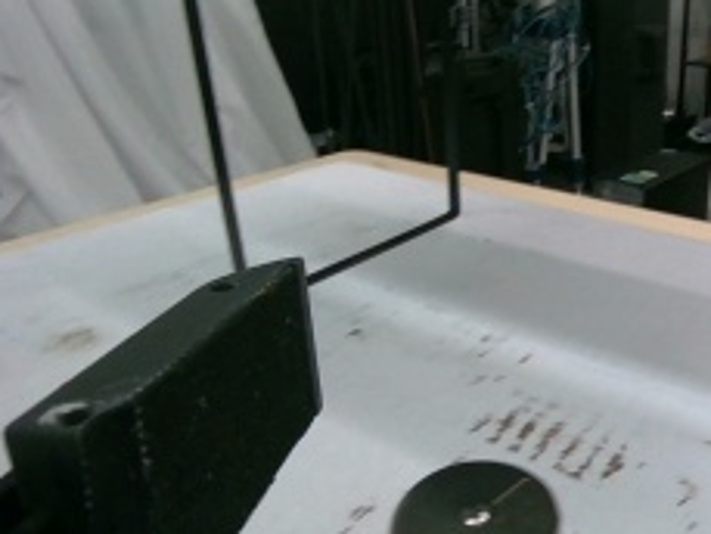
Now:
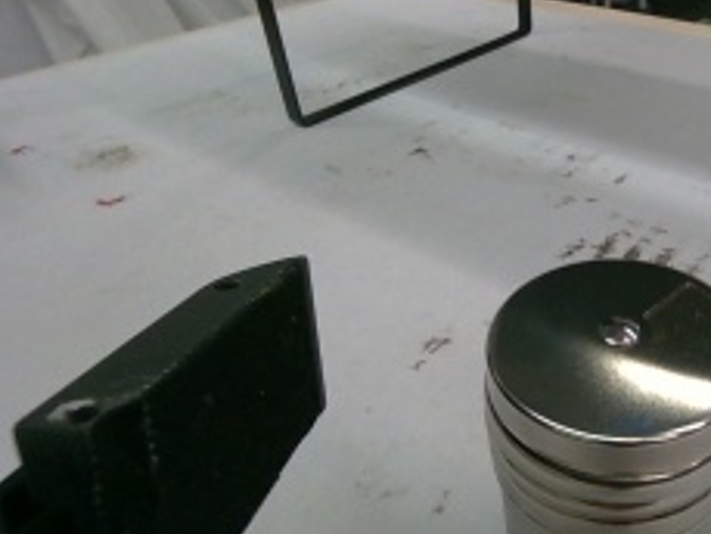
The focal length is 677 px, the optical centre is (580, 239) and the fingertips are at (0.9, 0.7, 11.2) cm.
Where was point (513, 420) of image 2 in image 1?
out of view
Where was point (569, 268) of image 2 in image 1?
[451, 467]
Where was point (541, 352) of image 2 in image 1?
[424, 528]
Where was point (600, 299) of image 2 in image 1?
[467, 491]
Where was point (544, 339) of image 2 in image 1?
[427, 519]
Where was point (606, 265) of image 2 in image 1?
[477, 466]
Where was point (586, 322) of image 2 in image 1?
[455, 508]
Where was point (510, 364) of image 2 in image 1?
out of view
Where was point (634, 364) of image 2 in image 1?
out of view
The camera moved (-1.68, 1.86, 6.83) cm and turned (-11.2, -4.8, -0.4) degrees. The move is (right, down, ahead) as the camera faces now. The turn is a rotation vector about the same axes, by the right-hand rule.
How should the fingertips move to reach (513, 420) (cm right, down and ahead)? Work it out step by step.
Same point in image 1: out of view, so can't triangulate
Depth ≈ 9.3 cm
Right of the camera = (x - centre x) × depth / focal length = (513 - 580) × 9.3 / 677 = -0.9 cm
Down from the camera = (y - centre y) × depth / focal length = (420 - 239) × 9.3 / 677 = 2.5 cm
Offset = (right, down, depth) - fingertips = (-0.9, 2.5, 9.3) - (0.9, 0.7, 11.2) = (-1.8, 1.8, -1.9) cm
Between the fingers? maybe
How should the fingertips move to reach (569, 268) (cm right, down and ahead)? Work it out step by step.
Same point in image 1: (451, 467)
Lens distortion: small
Without the rotation = (451, 467) rotated by (11.2, 4.8, 0.4) degrees = (512, 325)
Shift in x = 512 - 569 = -57 px
Pixels from centre = 512 - 580 = -68 px
Depth = (focal length × move right - pixels from centre × move ahead) / shift = (677 × (-1.68) - (-68) × 6.83) / (-57) = (-1137.36 - (-464.44)) / (-57) = -672.92 / (-57) = 11.8 cm
Right of the camera = (x - centre x) × depth / focal length = (569 - 580) × 11.8 / 677 = -0.2 cm
Down from the camera = (y - centre y) × depth / focal length = (268 - 239) × 11.8 / 677 = 0.5 cm
Offset = (right, down, depth) - fingertips = (-0.2, 0.5, 11.8) - (0.9, 0.7, 11.2) = (-1.1, -0.2, 0.6) cm
Between the fingers? maybe
